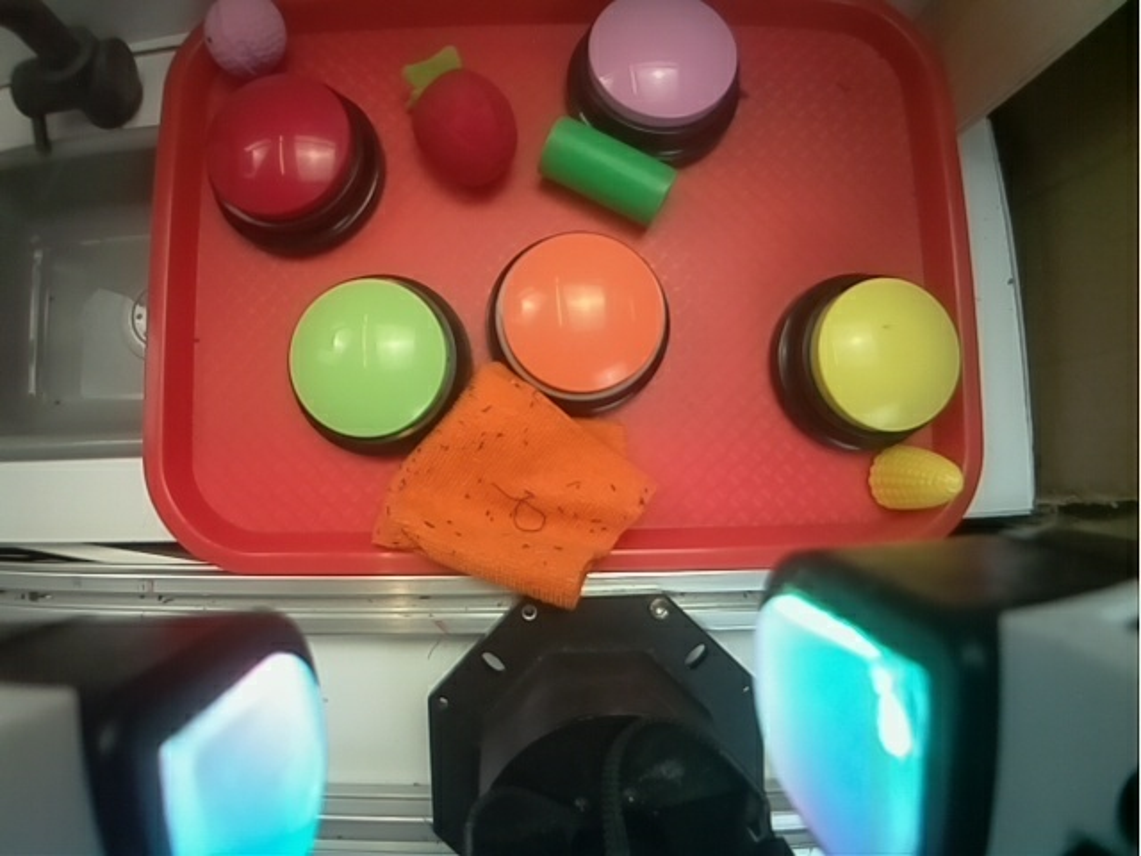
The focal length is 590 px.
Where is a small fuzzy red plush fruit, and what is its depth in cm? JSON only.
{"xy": [462, 127], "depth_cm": 26.4}
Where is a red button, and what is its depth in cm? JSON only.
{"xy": [280, 148], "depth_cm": 26.2}
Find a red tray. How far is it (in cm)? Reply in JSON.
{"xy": [749, 181], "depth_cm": 30.1}
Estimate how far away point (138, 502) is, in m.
0.284
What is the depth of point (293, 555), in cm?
27.7
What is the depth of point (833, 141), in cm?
30.4
